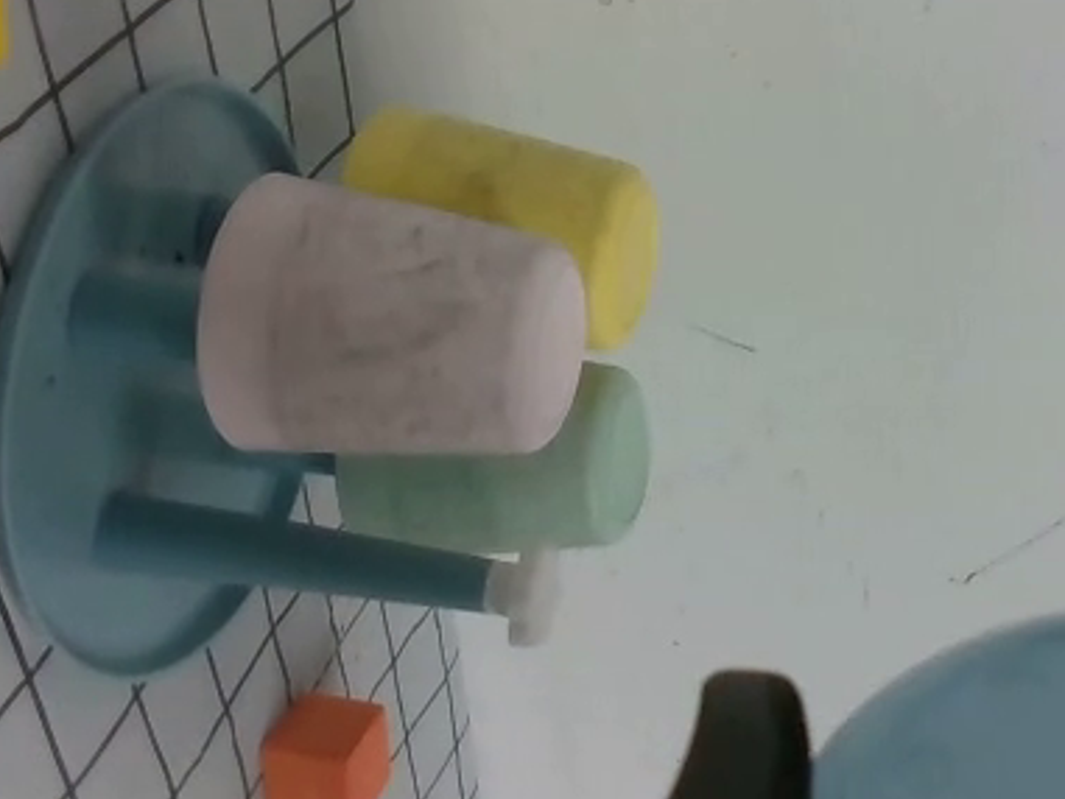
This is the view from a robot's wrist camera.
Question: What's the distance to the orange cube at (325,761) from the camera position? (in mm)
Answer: Approximately 668mm.

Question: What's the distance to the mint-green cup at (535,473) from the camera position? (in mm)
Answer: Approximately 531mm.

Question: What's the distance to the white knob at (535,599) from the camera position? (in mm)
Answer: Approximately 506mm.

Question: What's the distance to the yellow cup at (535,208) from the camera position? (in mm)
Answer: Approximately 524mm.

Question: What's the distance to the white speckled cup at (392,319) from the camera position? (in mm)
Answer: Approximately 452mm.

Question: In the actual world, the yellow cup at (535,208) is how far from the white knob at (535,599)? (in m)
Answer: Approximately 0.120m.

